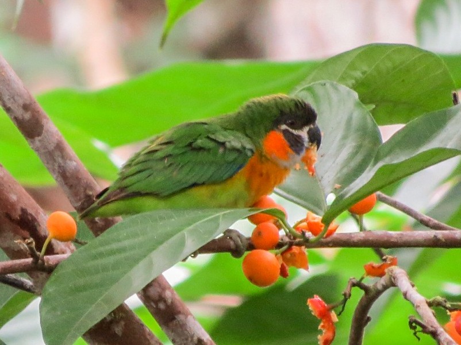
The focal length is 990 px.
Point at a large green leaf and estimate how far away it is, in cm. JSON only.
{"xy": [391, 80], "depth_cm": 51.4}
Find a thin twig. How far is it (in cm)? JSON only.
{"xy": [414, 213], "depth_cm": 47.4}
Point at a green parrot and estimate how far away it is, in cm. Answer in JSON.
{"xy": [216, 159], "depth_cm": 58.6}
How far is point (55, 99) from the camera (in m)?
0.686
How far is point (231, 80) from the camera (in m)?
0.706
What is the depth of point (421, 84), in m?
0.511
